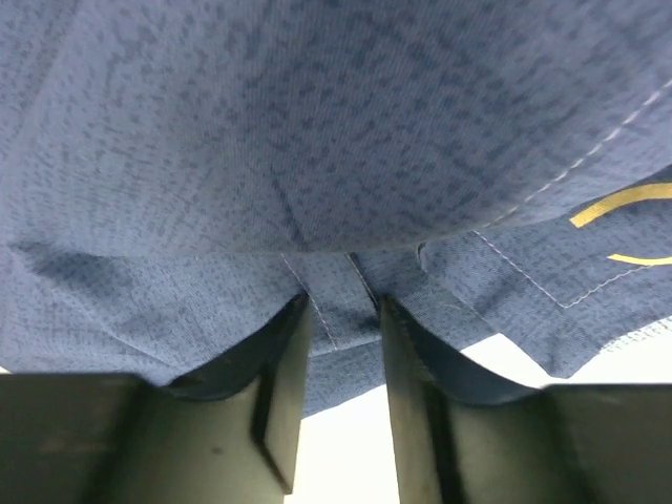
Give the depth of the spot at pixel x=85, y=68 relative to the camera. In cm, please. Return JSON. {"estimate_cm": 6.5}
depth check: the spot at pixel x=620, y=268 beyond the spot at pixel x=223, y=213? Return JSON. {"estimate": true}
Given the spot at pixel x=371, y=400 and the spot at pixel x=483, y=181, return the one farther from the camera. Return JSON. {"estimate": "spot at pixel x=371, y=400"}
How far does the spot at pixel x=265, y=202 lie from the point of view of this shot? In cm, please. Return JSON. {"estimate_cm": 7.9}
